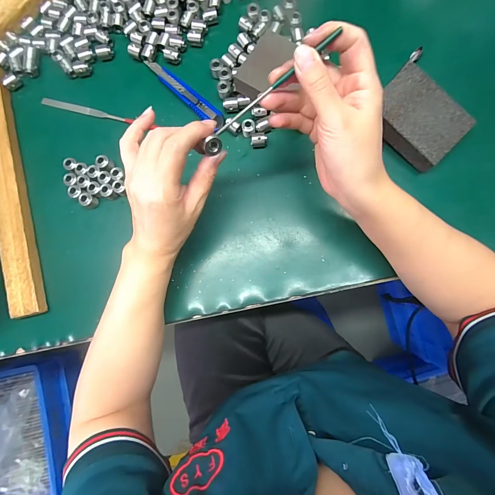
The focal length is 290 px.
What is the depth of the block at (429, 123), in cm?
31.8
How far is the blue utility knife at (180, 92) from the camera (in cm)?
35.4
